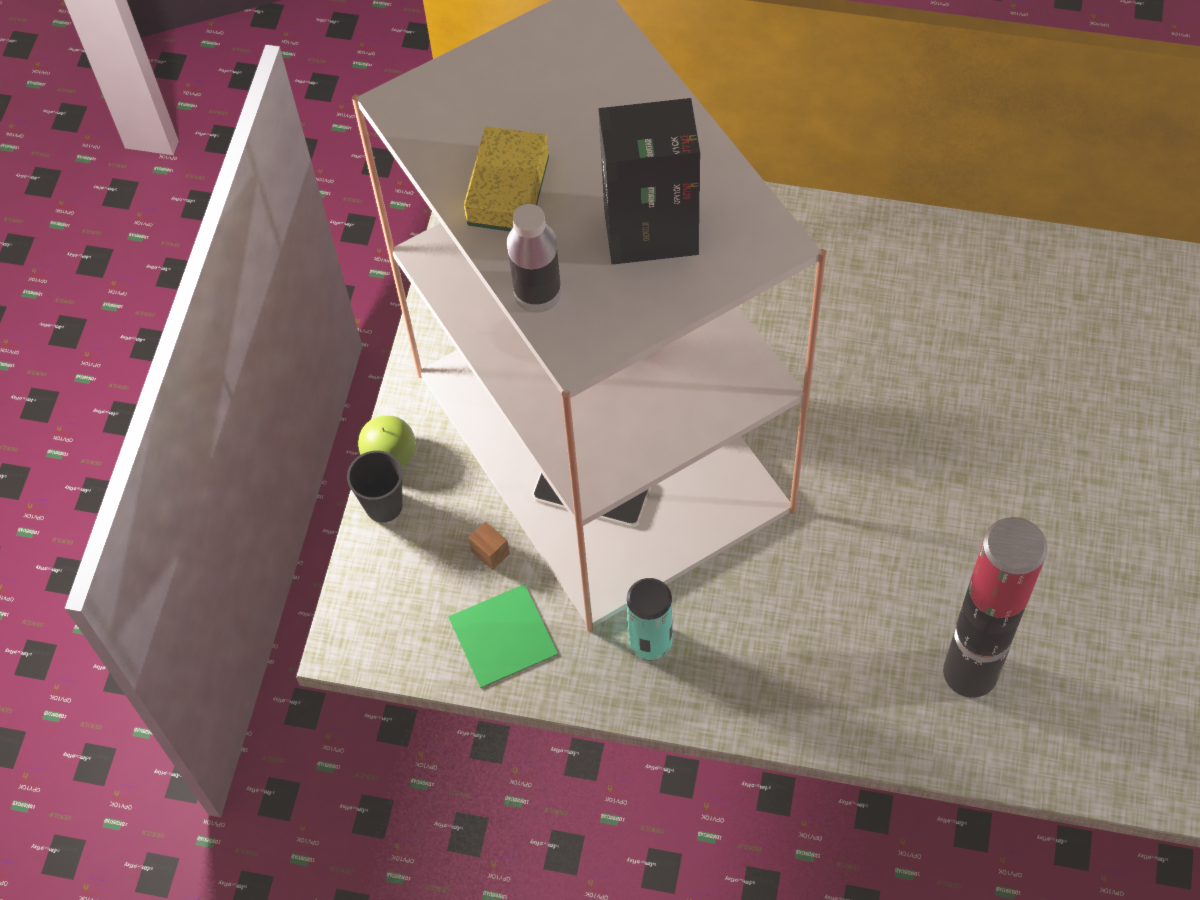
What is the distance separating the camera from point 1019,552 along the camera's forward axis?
6.651ft

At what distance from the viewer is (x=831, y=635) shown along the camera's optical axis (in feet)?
7.823

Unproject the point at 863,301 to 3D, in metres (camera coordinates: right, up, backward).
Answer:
(0.352, 0.199, -2.609)

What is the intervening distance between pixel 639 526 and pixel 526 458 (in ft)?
0.573

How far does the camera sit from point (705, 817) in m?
2.975

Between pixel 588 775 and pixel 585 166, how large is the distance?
127.8 cm

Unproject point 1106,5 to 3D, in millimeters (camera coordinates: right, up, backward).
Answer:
(958, 841, -3691)

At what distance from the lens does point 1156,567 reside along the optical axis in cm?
241.2

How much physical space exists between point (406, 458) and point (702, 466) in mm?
377

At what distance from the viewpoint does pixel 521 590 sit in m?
2.424

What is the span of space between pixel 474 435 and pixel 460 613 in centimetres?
24.5

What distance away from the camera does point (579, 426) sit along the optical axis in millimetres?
2194

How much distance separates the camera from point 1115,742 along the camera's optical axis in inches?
90.85

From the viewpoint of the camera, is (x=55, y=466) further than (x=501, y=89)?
Yes

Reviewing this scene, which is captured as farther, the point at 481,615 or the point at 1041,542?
the point at 481,615

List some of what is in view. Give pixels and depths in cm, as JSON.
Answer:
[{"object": "cup", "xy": [377, 484], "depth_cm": 248.6}, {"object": "tile", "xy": [502, 635], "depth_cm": 239.7}]

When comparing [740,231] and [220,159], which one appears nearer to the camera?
[740,231]

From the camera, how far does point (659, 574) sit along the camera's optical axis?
7.928 ft
